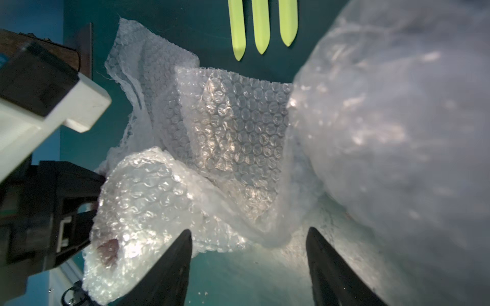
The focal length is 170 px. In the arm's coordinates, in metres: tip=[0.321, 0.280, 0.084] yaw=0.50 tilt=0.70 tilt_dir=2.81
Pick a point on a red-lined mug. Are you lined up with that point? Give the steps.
Red-lined mug: at (108, 250)
Spot straight below the gripper: (283, 209)
Offset right in the image ~ -0.127 m
Offset up in the image ~ -0.031 m
Image right, in the arm's axes = (cos(yaw), sin(yaw)) = (cos(0.50), sin(0.50)) = (0.878, 0.479)
Image up, in the arm's axes = (-sin(yaw), cos(yaw)) = (-0.479, 0.878)
Move = offset right * image right + offset up * image up = -0.127 * (0.878, 0.479) + (-0.031) * (-0.479, 0.878) = (-0.097, -0.088) m
Target = tip + move = (0.321, 0.280) + (-0.097, -0.088) = (0.224, 0.192) m
Length of the move = sqrt((-0.097)**2 + (-0.088)**2) = 0.131 m
Lined up (within 0.02 m)? 0.131 >= 0.02, so no
